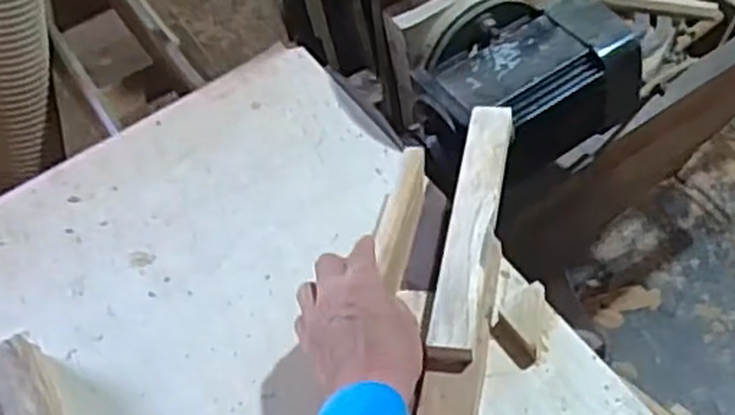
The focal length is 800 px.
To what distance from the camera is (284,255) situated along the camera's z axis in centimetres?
78.0

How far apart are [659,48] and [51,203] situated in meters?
0.932

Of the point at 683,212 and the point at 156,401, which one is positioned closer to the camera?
the point at 156,401

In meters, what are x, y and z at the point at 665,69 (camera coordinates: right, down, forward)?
(0.487, -0.226, 1.271)

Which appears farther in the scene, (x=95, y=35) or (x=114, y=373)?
(x=95, y=35)

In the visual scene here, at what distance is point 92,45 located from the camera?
235.9 cm

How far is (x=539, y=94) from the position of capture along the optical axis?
0.927 meters

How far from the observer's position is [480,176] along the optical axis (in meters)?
0.747

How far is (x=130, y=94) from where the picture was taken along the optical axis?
1.237 metres

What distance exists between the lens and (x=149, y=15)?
127.2cm

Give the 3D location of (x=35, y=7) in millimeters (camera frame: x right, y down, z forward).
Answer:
(-457, -277, 1202)

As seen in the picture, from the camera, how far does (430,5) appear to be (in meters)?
0.986

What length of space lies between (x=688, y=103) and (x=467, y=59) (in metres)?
0.532

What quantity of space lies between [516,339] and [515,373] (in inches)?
1.16

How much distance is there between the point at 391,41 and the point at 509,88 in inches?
6.46

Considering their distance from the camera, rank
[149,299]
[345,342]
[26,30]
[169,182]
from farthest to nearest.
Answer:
[26,30]
[169,182]
[149,299]
[345,342]

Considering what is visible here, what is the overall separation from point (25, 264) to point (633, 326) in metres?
1.239

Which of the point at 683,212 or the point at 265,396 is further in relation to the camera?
the point at 683,212

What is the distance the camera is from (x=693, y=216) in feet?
5.766

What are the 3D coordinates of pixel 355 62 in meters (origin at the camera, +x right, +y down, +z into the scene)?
(-0.014, -0.197, 1.115)

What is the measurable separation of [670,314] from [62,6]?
1326 millimetres

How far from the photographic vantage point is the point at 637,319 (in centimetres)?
166.5

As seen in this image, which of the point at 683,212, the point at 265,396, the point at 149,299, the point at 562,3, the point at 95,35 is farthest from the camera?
the point at 95,35
